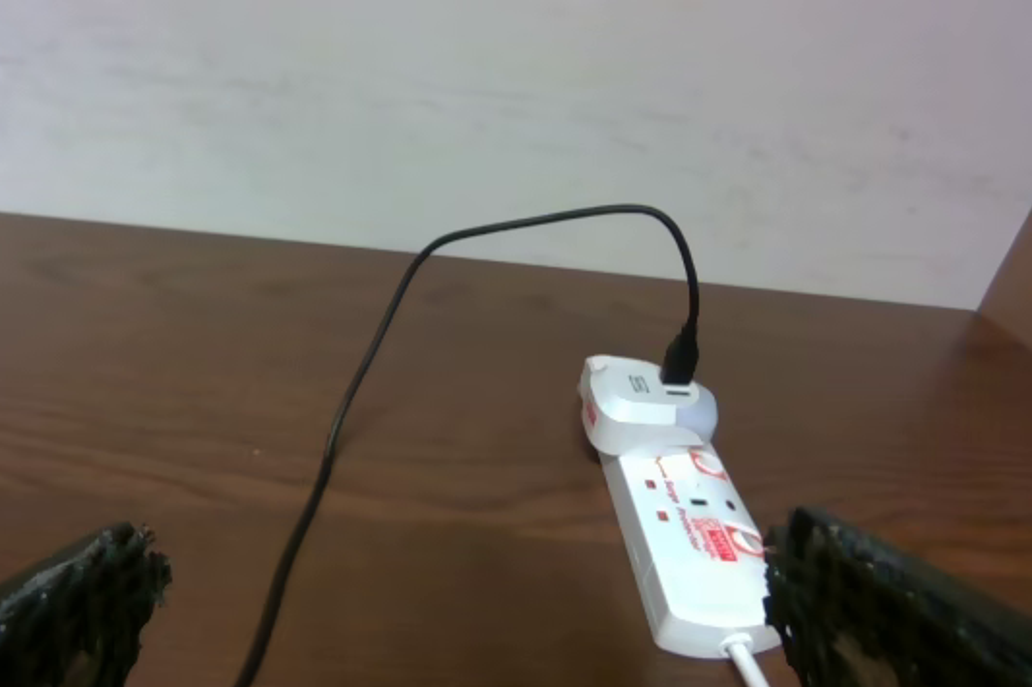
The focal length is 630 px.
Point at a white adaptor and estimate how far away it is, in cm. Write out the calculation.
Location: (651, 418)
Edges: (632, 360), (730, 656)
Apparent size = √((730 − 632)² + (656 − 360)²) = 312 px
Physical size ≈ 15.6 cm
Depth = focal length × physical size / apparent size = 630 × 15.6 / 312 = 31.5 cm
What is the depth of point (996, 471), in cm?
40.1
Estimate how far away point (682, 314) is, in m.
0.546
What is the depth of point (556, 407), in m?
0.414
